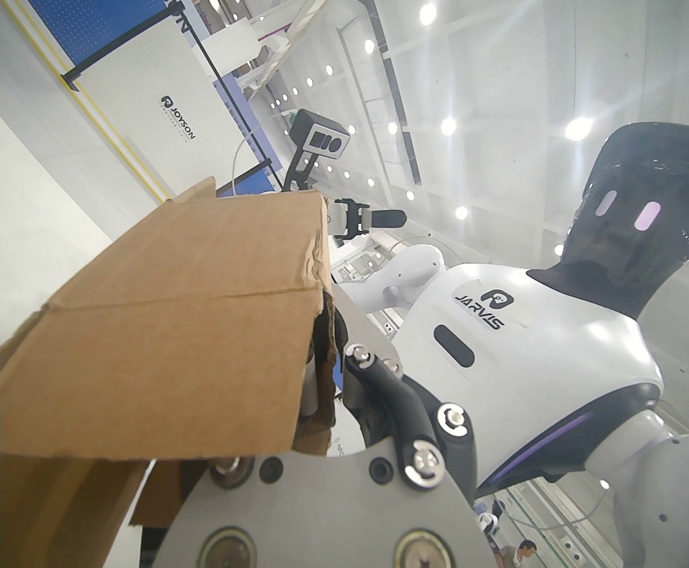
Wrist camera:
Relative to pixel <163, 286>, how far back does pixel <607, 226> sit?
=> Approximately 9.3 in.
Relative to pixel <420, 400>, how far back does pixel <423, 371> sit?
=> Approximately 10.5 in.
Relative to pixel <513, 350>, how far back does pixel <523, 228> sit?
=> Approximately 154.3 in.
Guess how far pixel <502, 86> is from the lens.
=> Close to 134.2 in.
